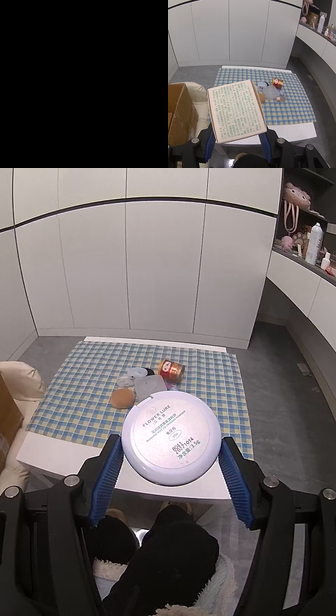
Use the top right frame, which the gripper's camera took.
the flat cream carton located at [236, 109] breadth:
45 mm
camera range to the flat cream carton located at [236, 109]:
86 mm
